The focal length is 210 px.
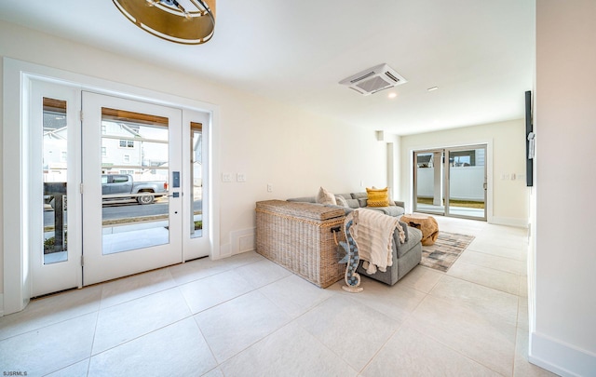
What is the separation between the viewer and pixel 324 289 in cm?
217

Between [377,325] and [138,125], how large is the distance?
329 cm

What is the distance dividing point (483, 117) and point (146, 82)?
6.23m

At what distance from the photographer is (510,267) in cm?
263

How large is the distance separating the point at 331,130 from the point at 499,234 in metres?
4.00

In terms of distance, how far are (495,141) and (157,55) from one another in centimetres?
688

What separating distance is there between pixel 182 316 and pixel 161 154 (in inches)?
77.3

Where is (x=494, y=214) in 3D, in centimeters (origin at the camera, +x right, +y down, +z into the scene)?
(481, 64, 507)

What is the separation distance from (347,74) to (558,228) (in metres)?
2.38

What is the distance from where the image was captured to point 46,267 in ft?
6.68

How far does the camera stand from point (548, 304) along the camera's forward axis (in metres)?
1.25

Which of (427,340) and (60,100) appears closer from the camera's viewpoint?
(427,340)

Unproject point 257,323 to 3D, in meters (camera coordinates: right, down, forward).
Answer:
(-0.33, 1.09, 1.67)

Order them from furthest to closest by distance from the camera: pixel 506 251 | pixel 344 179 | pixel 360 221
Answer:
pixel 344 179
pixel 506 251
pixel 360 221

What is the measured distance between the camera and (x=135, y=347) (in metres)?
1.44

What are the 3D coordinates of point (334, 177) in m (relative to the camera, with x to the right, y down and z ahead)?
(0.85, -0.26, 4.75)

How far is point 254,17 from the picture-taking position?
1702mm

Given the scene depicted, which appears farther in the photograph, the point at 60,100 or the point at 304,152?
the point at 304,152

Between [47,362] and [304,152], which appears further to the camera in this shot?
[304,152]

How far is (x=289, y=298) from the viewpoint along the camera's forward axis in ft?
6.62

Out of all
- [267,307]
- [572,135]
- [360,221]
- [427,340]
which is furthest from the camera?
[360,221]

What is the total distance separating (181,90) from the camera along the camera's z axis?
2.63m

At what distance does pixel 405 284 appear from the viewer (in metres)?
2.26
